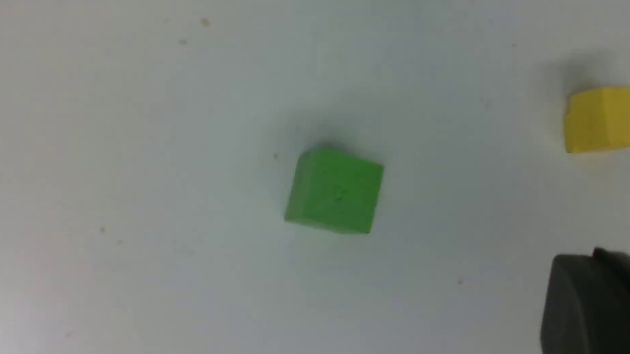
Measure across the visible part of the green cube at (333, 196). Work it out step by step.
True size ~ 3.8 cm
Edge pixels: (325, 229), (345, 149)
Size in pixels = sqrt((345 - 325)**2 + (229 - 149)**2) = 82 px
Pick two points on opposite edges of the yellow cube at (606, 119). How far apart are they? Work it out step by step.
True size ~ 3.7 cm
Edge pixels: (603, 87), (610, 150)
Size in pixels = sqrt((610 - 603)**2 + (150 - 87)**2) = 63 px
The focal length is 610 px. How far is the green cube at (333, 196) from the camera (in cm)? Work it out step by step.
Distance = focal length * true size / size in pixels = 610 * 3.8 / 82 = 28.3 cm
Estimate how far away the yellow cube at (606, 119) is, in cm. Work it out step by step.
Distance = focal length * true size / size in pixels = 610 * 3.7 / 63 = 35.8 cm
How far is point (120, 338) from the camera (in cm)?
27.7
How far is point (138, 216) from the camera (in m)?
0.29
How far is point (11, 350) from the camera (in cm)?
26.2
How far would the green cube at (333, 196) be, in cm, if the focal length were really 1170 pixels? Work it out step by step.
Distance = focal length * true size / size in pixels = 1170 * 3.8 / 82 = 54.2 cm
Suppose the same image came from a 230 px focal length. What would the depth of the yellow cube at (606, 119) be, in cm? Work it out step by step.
Distance = focal length * true size / size in pixels = 230 * 3.7 / 63 = 13.5 cm
